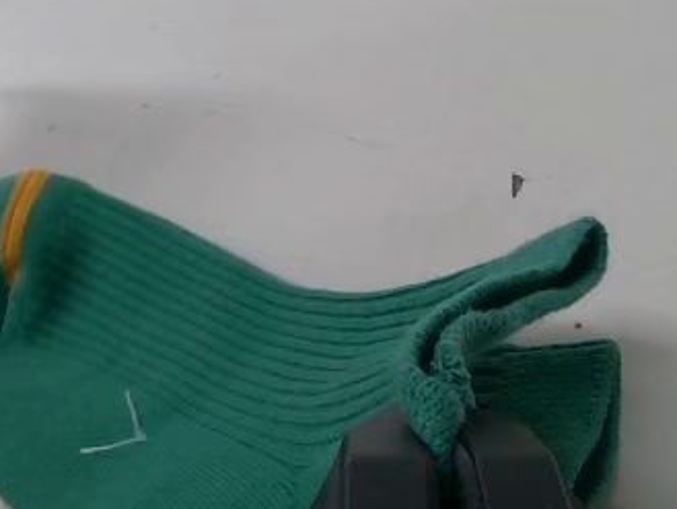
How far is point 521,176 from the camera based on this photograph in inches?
7.41

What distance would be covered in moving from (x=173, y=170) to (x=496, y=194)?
11.7 cm

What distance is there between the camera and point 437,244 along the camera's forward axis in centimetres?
18.7

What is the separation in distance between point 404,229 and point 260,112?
8.3cm

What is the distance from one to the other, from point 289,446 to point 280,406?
11 mm

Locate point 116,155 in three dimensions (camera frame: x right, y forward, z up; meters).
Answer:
(-0.076, 0.285, 0.033)

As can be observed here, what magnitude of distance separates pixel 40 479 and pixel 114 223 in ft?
0.224

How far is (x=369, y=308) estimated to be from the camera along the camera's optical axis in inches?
6.45

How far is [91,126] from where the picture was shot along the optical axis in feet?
1.002

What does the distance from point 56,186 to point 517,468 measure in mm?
182

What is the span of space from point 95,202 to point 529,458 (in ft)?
0.563

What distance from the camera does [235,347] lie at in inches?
7.01

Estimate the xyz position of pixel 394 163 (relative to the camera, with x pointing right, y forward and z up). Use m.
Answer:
(0.014, 0.212, 0.023)

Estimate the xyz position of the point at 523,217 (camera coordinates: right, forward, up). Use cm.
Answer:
(4.1, 18.0, 0.8)

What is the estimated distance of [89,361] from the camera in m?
0.203

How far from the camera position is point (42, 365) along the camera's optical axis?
20.9cm

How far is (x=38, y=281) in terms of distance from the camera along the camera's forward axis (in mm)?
218

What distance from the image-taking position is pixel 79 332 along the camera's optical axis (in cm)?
21.0
